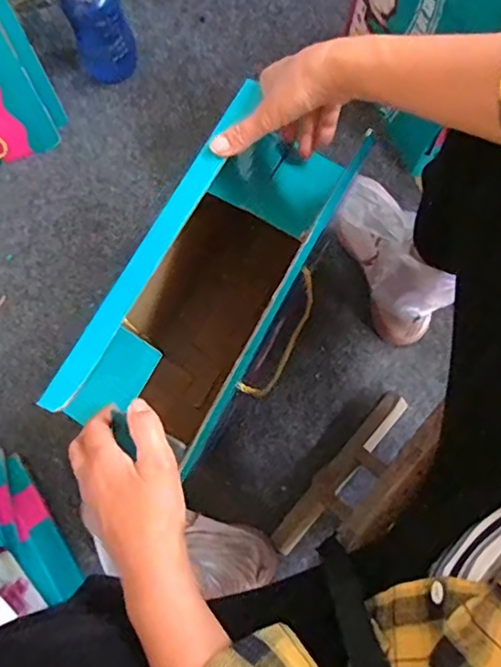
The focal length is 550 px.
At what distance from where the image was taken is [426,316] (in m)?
0.689

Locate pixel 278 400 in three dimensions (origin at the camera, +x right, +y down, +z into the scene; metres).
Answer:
(0.038, 0.091, 0.760)

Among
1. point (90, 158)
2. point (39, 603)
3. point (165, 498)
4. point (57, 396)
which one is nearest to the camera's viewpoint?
point (165, 498)

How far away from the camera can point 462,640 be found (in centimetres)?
29.3

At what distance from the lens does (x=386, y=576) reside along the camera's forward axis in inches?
19.96

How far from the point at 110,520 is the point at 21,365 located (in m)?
0.471

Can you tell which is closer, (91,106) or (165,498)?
(165,498)

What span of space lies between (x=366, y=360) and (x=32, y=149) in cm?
58.9

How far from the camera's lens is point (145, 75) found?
84.6 cm

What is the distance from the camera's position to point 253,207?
0.511 metres

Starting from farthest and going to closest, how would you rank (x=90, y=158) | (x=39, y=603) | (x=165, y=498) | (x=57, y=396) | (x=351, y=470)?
(x=90, y=158) > (x=351, y=470) > (x=39, y=603) > (x=57, y=396) > (x=165, y=498)

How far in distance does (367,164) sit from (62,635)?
71.7 cm

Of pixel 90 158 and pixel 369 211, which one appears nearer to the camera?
pixel 369 211

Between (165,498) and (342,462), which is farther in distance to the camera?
(342,462)

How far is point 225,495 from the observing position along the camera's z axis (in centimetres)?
71.9

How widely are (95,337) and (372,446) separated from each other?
0.426 metres

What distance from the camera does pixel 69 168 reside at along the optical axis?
0.827m

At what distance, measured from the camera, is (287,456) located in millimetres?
746

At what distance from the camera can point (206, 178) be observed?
18.10 inches

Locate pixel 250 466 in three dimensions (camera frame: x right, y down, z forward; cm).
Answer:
(0.1, 17.5, 73.8)

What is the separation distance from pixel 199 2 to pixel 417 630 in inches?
36.21

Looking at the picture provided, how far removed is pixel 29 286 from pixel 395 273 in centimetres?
51.3

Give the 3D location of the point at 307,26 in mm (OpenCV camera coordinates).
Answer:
(93, -499, 872)
